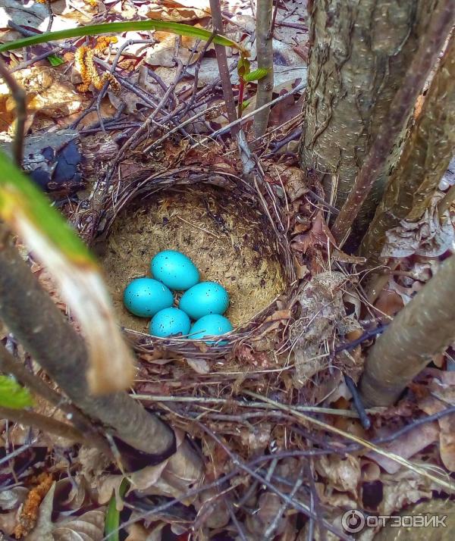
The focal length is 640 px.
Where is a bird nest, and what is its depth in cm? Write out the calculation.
Position in the image: (203, 236)
Opposite edges: (103, 216), (294, 279)
Apparent size = √((294 − 103)² + (279 − 216)²) = 201 px
True size ≈ 10.9 cm
Distance from the camera = focal length × true size ÷ apparent size = 640 × 10.9 ÷ 201 = 34.7 cm
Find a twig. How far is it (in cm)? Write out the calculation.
Position in the image: (249, 116)
Opposite edges: (192, 148), (305, 84)
Apparent size = √((305 − 192)² + (148 − 84)²) = 130 px
True size ≈ 6.8 cm
Distance from the camera = focal length × true size ÷ apparent size = 640 × 6.8 ÷ 130 = 33.5 cm
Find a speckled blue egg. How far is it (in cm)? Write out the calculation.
Position in the image: (147, 297)
Opposite edges: (123, 297), (173, 297)
Apparent size = 173 − 123 = 50 px
True size ≈ 2.5 cm
Distance from the camera = focal length × true size ÷ apparent size = 640 × 2.5 ÷ 50 = 32.0 cm
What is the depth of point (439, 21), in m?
0.20
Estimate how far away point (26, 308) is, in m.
0.18
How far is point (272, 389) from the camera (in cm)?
26.2
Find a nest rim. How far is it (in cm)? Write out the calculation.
Position in the image: (221, 183)
Opposite edges: (155, 174), (256, 335)
Apparent size = √((256 − 155)² + (335 − 174)²) = 190 px
True size ≈ 9.4 cm
Distance from the camera = focal length × true size ÷ apparent size = 640 × 9.4 ÷ 190 = 31.7 cm
